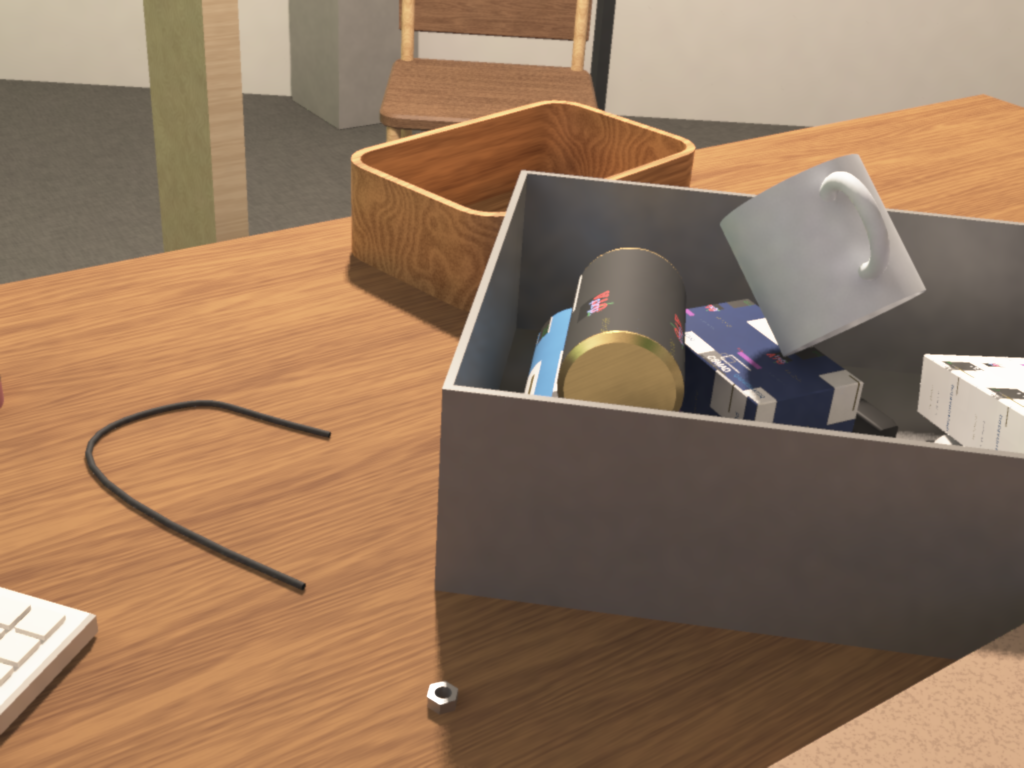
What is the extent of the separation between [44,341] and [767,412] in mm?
483

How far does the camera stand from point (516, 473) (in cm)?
60.1

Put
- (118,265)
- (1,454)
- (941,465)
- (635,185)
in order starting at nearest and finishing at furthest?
1. (941,465)
2. (1,454)
3. (635,185)
4. (118,265)

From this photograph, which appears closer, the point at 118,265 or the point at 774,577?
the point at 774,577

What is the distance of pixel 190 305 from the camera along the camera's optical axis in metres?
0.902

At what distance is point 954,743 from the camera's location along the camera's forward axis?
0.492 metres

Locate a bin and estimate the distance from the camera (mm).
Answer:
(485,181), 1097 mm

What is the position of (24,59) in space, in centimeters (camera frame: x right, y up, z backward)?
(-153.3, 102.0, -392.9)

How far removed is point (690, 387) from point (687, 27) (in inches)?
132.26

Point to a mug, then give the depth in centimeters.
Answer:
(821, 253), 67.6 centimeters

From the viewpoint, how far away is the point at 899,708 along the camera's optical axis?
1.662 feet

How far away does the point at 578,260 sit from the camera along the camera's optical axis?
86.4 centimetres

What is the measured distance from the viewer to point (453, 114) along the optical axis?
8.082 ft

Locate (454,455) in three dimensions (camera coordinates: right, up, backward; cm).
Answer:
(-2.8, -3.4, -60.0)

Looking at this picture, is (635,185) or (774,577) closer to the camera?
(774,577)

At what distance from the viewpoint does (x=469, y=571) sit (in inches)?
24.94

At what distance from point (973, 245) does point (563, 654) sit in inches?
16.40

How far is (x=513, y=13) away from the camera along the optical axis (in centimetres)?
273.3

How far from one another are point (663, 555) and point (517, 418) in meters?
0.103
